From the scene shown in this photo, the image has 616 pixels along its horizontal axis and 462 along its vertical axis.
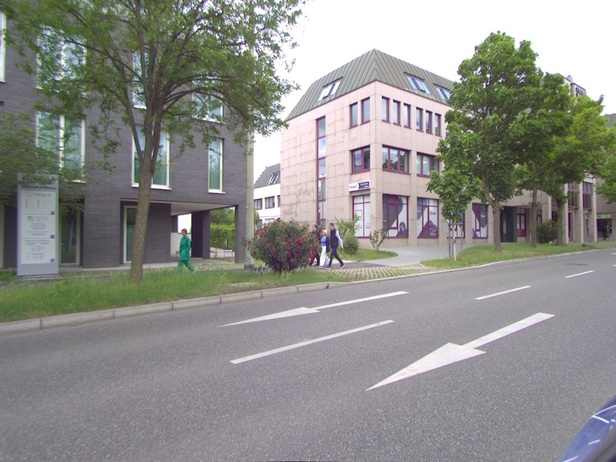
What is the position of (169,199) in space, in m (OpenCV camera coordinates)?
(-6.45, -1.41, 17.63)

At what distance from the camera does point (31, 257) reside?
1113cm

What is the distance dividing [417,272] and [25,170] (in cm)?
1291

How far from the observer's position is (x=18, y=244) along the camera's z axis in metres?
10.9

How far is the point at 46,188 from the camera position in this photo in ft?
37.3

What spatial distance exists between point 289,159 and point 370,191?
34.5 ft

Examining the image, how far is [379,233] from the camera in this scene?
26.0 meters

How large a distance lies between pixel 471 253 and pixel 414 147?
11651 millimetres

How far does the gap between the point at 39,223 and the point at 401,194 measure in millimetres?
22496

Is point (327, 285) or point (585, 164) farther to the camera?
point (585, 164)

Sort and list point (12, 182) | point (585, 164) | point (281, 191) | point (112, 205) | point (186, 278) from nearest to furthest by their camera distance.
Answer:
point (186, 278) → point (12, 182) → point (112, 205) → point (585, 164) → point (281, 191)

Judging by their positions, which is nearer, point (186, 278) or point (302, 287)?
point (302, 287)

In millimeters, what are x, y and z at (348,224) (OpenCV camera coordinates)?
(2445, -368, 23426)

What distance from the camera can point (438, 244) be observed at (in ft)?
92.2

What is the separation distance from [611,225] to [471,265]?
5208 cm

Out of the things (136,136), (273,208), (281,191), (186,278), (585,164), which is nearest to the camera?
(136,136)

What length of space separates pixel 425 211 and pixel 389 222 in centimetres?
421

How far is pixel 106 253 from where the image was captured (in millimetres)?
15985

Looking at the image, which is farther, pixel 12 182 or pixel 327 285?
pixel 12 182

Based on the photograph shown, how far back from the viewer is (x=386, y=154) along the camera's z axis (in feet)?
101

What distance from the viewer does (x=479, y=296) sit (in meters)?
8.35

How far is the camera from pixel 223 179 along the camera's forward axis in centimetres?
1935

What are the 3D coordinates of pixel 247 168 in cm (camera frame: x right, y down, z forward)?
(-233, -234, 1471)
